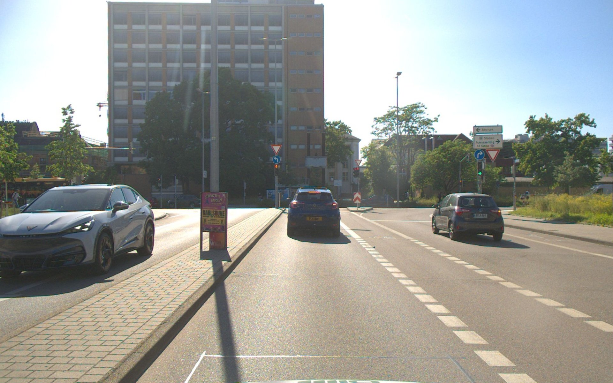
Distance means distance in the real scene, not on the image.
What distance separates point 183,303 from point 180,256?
14.4 feet

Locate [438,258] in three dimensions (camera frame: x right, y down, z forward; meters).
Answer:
(3.04, 1.58, 12.30)

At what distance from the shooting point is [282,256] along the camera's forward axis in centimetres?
1202

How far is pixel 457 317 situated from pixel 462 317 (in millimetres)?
87

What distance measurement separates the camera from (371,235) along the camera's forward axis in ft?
59.7

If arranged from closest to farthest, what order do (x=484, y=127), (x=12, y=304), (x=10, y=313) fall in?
(x=10, y=313), (x=12, y=304), (x=484, y=127)

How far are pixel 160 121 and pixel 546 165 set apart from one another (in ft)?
179

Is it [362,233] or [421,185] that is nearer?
[362,233]

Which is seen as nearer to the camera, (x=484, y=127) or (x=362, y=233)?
(x=362, y=233)

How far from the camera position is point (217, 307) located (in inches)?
269

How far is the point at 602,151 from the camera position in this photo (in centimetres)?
7208

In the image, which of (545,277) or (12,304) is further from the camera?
(545,277)

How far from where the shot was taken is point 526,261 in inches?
465

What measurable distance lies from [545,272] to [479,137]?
21679 mm

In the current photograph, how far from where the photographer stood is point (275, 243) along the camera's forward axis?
48.2 feet

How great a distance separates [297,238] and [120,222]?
7325mm

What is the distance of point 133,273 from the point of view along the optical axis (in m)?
9.31

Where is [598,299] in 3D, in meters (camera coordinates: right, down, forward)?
(4.32, 1.59, 7.78)

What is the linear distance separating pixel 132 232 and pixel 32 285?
251 cm

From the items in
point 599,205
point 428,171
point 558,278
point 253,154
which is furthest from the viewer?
point 253,154

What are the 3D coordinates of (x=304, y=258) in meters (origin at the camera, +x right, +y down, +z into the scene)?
(-0.16, 1.52, 11.74)

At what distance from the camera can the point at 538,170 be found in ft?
230

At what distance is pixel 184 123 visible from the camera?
244 feet
